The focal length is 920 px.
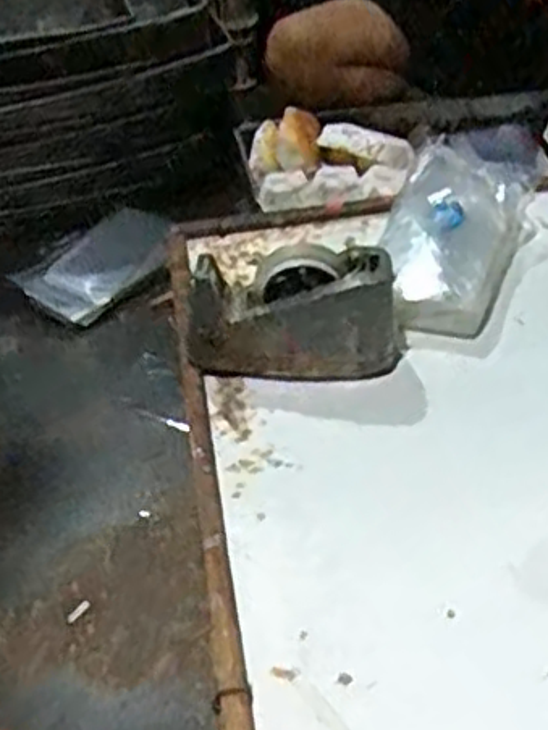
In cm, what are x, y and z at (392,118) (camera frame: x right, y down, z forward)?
(20.4, -42.6, 168.8)

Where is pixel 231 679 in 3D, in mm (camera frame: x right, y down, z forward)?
(-31, 239, 678)

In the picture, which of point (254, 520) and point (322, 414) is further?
point (322, 414)

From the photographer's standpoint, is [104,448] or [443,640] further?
[104,448]

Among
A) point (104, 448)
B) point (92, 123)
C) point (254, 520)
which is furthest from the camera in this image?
point (92, 123)

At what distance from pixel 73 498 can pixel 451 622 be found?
67.1cm

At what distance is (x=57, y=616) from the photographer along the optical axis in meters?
1.059

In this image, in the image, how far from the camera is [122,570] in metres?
1.129

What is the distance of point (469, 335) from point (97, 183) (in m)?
0.883

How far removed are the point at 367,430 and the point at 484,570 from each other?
0.629ft

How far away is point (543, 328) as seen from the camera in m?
0.989

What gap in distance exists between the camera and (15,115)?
146.7 centimetres

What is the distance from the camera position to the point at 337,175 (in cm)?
126.4

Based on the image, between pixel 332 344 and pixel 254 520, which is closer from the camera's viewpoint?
pixel 254 520

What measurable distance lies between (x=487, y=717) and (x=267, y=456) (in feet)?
1.022

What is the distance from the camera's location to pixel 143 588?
1098 mm

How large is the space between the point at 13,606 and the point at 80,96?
844mm

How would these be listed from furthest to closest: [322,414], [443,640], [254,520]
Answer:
1. [322,414]
2. [254,520]
3. [443,640]

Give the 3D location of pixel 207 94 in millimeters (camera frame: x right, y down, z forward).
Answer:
(-117, -462, 1649)

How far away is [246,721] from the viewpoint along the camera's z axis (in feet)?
2.128

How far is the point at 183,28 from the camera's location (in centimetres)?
156.0

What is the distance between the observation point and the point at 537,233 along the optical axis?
1.106 meters

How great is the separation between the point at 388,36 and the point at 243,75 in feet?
0.834
